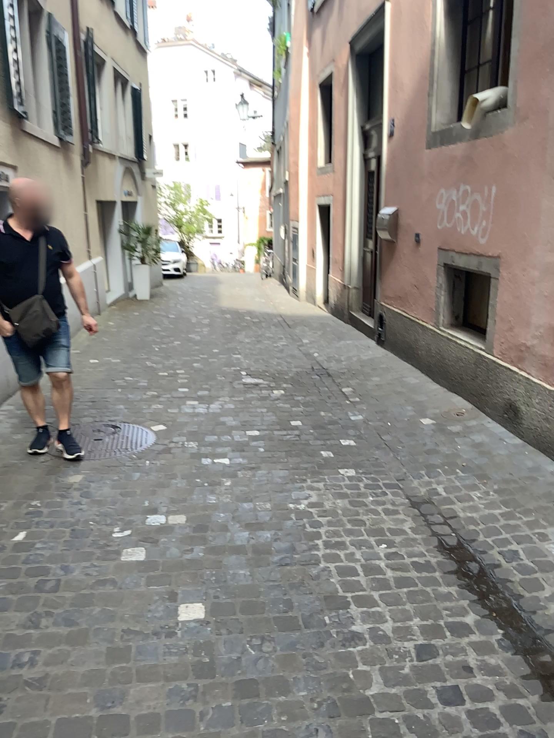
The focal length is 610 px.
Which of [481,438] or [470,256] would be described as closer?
[481,438]

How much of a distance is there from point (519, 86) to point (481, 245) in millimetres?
998

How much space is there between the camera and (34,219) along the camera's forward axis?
3.45 meters

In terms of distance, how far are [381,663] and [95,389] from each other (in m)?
3.54

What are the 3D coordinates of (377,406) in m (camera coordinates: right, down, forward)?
(0.75, 0.34, 4.52)

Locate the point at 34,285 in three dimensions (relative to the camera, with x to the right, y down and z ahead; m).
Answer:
(-1.36, -0.43, 3.47)

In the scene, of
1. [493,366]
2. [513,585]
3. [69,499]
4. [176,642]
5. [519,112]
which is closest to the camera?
[176,642]

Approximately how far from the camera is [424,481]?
10.9ft

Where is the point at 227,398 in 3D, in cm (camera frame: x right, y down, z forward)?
(-37, 29, 475)

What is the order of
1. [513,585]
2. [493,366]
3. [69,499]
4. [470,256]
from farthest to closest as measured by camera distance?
[470,256] → [493,366] → [69,499] → [513,585]

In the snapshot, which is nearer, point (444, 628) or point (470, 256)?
point (444, 628)

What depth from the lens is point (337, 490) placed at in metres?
3.23

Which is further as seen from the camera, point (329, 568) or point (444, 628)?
point (329, 568)

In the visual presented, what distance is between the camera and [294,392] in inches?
193

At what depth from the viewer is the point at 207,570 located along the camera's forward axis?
247 cm

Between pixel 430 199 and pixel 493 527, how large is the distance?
3.04m

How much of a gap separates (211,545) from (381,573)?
733mm

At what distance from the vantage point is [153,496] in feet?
10.2

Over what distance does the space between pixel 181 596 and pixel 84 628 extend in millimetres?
363

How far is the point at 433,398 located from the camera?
15.2ft

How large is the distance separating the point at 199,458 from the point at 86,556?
1.14 m

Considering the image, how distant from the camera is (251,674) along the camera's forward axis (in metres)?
1.92

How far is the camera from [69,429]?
396 centimetres
